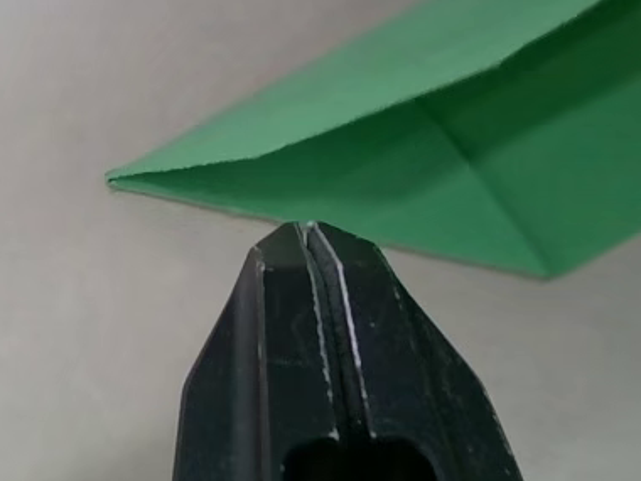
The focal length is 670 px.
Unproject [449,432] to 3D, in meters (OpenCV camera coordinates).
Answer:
(0.012, 0.018, 0.063)

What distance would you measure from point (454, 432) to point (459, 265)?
0.265ft

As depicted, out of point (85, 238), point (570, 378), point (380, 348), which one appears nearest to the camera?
point (380, 348)

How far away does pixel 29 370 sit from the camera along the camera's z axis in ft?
0.50

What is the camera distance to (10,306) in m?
0.16

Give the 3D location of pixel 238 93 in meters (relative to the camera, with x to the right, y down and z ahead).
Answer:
(-0.022, -0.039, 0.172)

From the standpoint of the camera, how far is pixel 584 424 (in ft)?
0.41

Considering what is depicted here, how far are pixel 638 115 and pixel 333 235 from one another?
93 mm

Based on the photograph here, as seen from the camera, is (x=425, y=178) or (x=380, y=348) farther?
(x=425, y=178)

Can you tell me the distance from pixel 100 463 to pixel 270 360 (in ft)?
0.31

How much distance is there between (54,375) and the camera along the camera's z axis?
0.497 ft

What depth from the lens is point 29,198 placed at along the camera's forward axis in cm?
17.4

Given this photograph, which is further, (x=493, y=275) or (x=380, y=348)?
(x=493, y=275)

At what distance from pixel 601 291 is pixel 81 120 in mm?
137

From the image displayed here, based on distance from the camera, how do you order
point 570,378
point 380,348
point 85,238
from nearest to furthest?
point 380,348 < point 570,378 < point 85,238

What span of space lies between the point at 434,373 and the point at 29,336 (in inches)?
4.77

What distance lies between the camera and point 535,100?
0.501 feet

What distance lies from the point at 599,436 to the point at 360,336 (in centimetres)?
7.4

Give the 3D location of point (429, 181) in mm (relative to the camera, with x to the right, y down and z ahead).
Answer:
(24, -13, 149)

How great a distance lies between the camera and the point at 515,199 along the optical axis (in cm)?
14.5

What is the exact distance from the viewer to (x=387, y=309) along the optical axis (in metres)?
0.07

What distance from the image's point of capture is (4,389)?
0.15 meters

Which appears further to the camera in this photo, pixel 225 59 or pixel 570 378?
pixel 225 59
